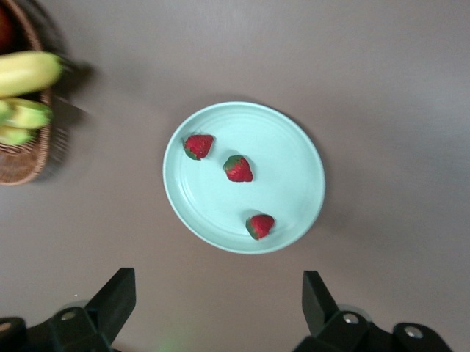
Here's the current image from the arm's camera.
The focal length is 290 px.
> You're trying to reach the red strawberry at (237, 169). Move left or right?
Right.
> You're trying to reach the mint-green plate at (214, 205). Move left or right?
Left.
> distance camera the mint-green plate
About 0.391 m.
